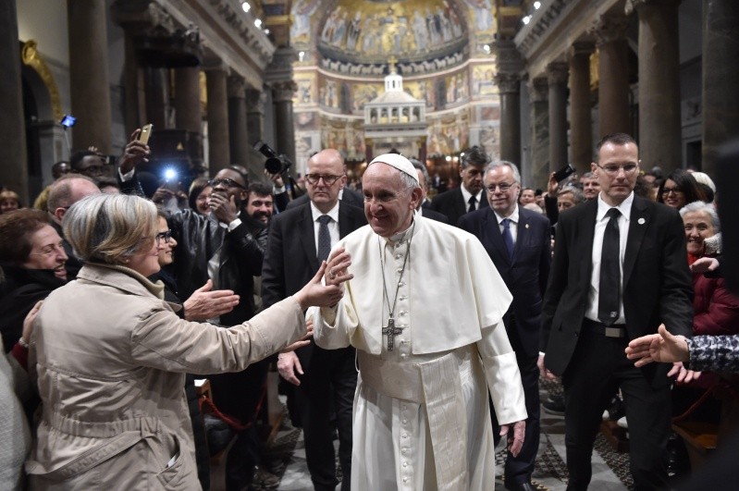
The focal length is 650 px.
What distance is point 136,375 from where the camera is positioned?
233 centimetres

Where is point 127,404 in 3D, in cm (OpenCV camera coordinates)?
(-86, 56, 230)

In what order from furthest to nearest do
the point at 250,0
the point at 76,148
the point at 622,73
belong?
the point at 250,0 → the point at 622,73 → the point at 76,148

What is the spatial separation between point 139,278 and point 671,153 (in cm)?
1026

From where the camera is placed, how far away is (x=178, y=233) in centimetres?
456

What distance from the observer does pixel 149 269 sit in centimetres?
249

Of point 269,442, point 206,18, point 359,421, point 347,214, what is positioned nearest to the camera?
point 359,421

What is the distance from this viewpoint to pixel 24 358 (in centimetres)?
268

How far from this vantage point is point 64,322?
2.29 metres

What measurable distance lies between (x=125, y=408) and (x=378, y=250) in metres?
1.34

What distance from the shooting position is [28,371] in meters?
2.56

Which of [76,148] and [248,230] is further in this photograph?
[76,148]

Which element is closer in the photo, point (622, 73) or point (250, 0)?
point (622, 73)

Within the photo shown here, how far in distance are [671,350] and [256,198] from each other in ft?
12.8

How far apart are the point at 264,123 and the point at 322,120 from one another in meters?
12.0

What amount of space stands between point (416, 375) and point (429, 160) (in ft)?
119

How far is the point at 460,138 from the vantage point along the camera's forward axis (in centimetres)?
3793

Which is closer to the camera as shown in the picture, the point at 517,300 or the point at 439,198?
the point at 517,300

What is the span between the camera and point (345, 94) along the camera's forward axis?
40.5 m

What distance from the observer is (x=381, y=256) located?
10.1 feet

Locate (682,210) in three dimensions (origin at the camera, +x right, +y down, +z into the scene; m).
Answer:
(2.22, -0.25, 4.60)

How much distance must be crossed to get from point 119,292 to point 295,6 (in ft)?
118

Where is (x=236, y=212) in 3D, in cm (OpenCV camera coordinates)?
(-91, -23, 444)
